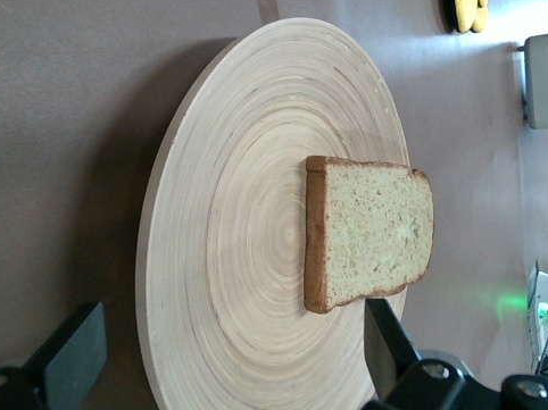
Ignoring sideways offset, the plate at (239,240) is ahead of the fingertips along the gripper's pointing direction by eleven centimetres.
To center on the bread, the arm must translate right.
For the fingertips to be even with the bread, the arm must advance nineteen centimetres.
